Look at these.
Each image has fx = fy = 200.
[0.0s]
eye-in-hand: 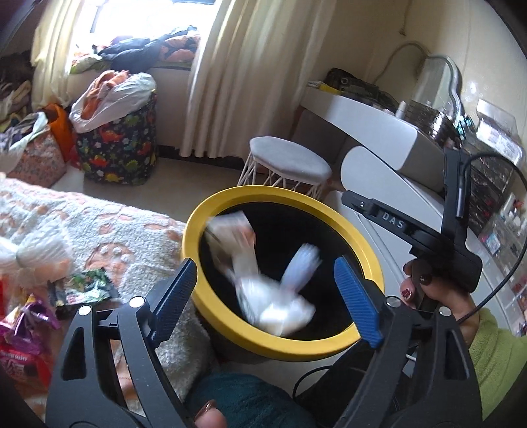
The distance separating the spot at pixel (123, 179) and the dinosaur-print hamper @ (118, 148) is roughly 7.7 in.
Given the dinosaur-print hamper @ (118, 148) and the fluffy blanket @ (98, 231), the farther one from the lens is the dinosaur-print hamper.
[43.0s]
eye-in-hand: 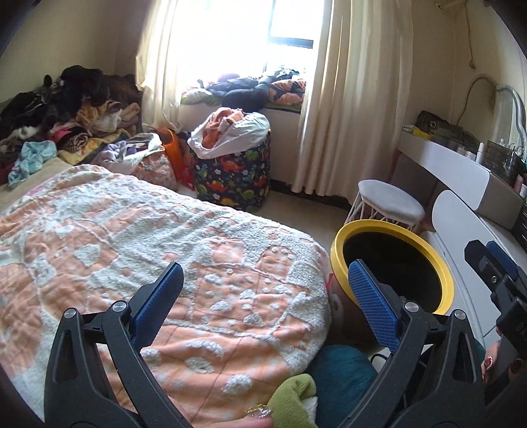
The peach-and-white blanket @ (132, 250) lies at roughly 10.5 in from the camera.
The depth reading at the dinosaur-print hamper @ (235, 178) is 45.8 in.
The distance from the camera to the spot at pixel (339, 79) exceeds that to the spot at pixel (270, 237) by 24.4 in.
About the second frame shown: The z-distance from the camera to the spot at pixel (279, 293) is 10.2 in.
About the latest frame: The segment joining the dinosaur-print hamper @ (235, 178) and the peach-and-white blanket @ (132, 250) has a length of 36.6 in.
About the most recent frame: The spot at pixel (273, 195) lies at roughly 60.4 in from the camera.
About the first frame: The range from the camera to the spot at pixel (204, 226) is 9.5 in.
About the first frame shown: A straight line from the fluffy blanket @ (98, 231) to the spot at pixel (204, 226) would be 5.5 in long.
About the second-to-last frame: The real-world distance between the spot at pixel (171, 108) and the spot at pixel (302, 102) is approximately 32.4 in.
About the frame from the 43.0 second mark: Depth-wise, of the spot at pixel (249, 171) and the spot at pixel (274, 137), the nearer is the spot at pixel (249, 171).
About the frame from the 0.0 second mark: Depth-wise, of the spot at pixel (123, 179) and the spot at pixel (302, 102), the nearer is the spot at pixel (123, 179).
